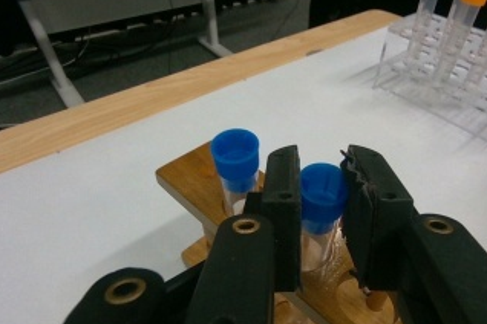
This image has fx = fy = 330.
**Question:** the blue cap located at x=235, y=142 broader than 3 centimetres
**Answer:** no

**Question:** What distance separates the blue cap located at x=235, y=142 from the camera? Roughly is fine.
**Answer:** 11 centimetres

